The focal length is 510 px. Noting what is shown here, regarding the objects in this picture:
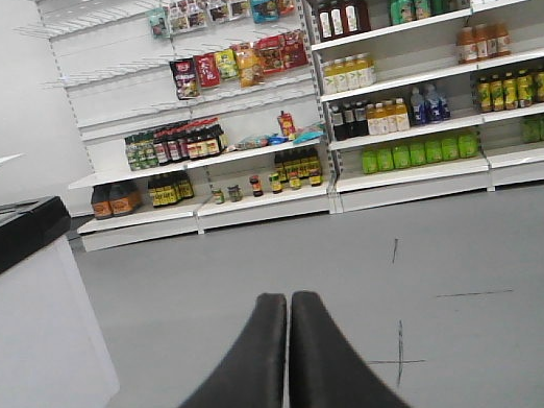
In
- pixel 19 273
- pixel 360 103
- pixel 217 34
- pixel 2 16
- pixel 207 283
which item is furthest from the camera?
pixel 2 16

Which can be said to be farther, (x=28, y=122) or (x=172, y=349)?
(x=28, y=122)

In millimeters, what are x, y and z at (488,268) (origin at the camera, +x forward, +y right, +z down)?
(2068, 870, 261)

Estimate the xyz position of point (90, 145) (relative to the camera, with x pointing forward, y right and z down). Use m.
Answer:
(3.811, -1.325, -0.425)

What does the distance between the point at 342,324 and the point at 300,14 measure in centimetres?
204.0

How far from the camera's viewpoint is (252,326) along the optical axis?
3.91 inches

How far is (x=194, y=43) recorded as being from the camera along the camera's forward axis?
3387 mm

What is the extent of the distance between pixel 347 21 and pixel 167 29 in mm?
1212

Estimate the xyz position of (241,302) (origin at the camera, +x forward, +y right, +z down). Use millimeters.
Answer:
(2300, -137, 437)

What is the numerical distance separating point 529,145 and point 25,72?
338.9 cm

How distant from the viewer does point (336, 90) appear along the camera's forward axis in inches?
118.36

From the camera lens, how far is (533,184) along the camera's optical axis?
284.7cm

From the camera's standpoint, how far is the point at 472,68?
281.1cm

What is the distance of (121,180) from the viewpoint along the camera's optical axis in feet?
11.542

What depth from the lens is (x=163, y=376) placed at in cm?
188.2

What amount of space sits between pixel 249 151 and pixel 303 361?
3146 mm

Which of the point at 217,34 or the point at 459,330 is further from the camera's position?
the point at 217,34

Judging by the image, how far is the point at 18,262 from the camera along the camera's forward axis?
1039 millimetres

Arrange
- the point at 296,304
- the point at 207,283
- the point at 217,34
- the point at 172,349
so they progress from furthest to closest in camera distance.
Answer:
the point at 217,34, the point at 207,283, the point at 172,349, the point at 296,304

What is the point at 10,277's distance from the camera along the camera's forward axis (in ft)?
3.368

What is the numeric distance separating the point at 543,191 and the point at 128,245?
2.554 metres

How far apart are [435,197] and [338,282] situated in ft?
3.463

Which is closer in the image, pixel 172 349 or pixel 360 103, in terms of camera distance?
pixel 172 349
